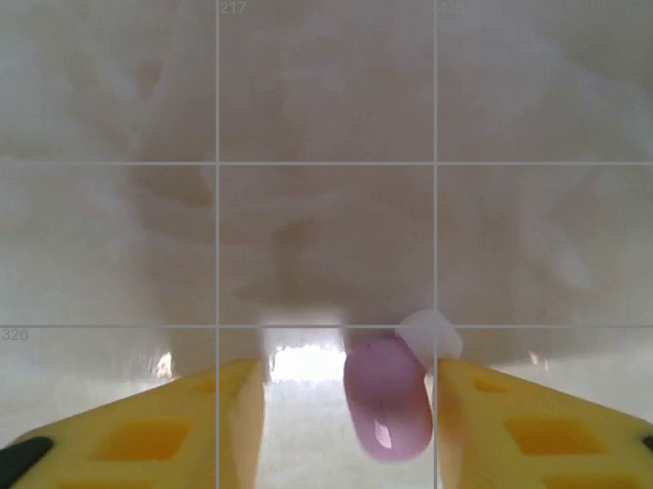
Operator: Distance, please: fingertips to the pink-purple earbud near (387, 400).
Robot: 9 millimetres
